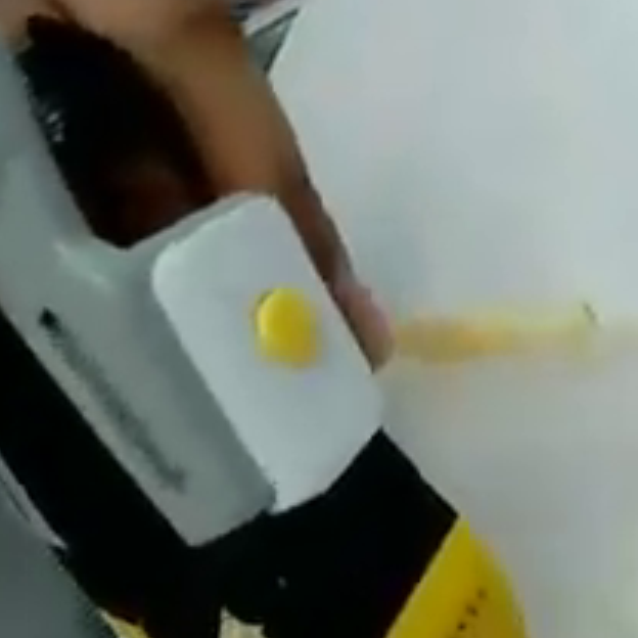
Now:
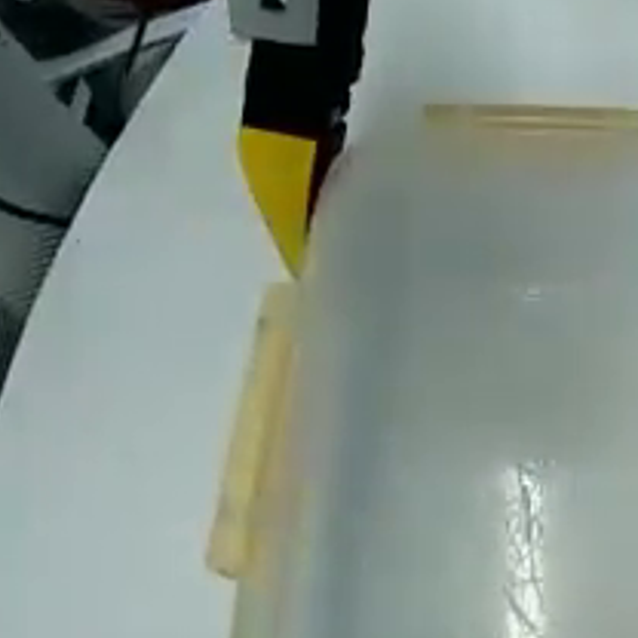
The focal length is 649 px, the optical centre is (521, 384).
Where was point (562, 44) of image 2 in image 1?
out of view
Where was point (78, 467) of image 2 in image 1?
hidden
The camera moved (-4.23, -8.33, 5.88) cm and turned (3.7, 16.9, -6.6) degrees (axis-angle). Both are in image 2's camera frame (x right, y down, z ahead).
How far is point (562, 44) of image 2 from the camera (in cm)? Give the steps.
In image 1: out of view, so can't triangulate
Depth by eye ≈ 30.4 cm
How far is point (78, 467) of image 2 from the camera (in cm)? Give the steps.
In image 1: hidden, so can't triangulate
Depth by eye ≈ 18.9 cm
